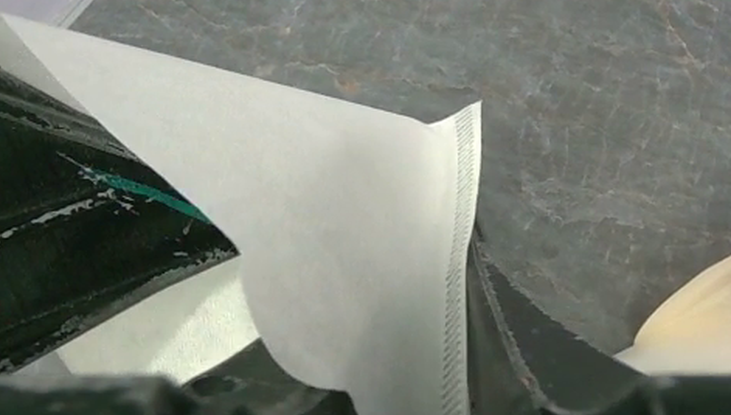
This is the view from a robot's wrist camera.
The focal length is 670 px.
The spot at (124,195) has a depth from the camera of 0.142 m.
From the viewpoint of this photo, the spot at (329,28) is 0.588 m away.
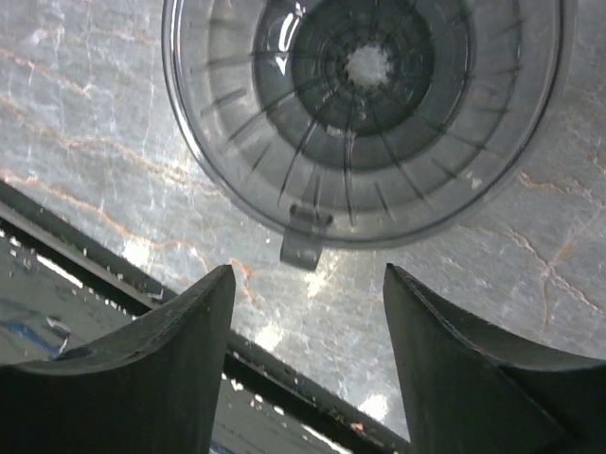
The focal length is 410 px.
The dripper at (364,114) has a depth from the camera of 0.184 m.
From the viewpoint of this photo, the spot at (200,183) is 0.215 m away.
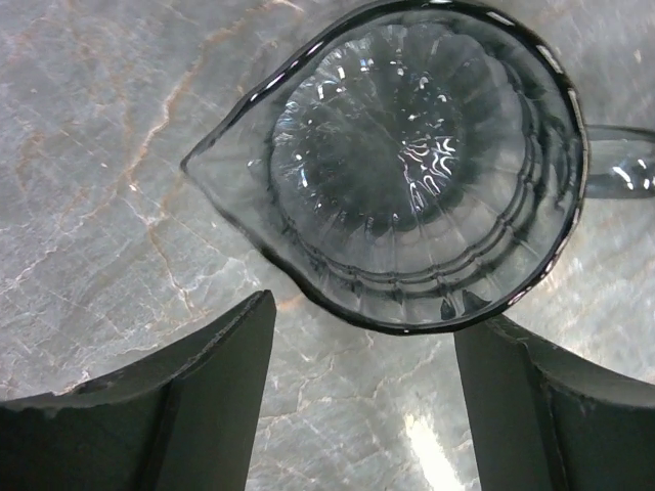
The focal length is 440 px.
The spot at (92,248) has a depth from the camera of 0.209 m.
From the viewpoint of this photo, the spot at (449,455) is 0.237 m away.
